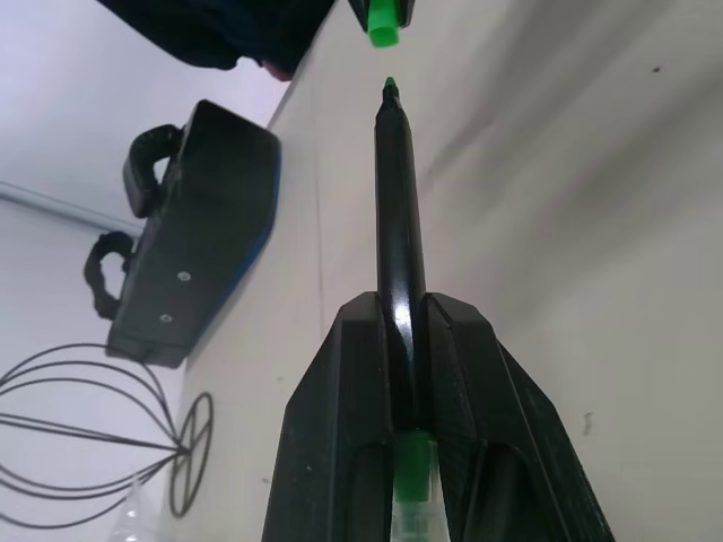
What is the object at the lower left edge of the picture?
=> It is a rounded object made of thin, dark curved wires with a ring at one end.
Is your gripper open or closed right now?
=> Closed around a marker
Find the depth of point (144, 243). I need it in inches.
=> About 19.1 inches
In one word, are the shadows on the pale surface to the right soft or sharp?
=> Soft
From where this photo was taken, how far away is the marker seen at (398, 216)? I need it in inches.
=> About 4.1 inches
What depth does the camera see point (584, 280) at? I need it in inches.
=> About 5.7 inches
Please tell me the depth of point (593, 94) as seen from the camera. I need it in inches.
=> About 6.4 inches
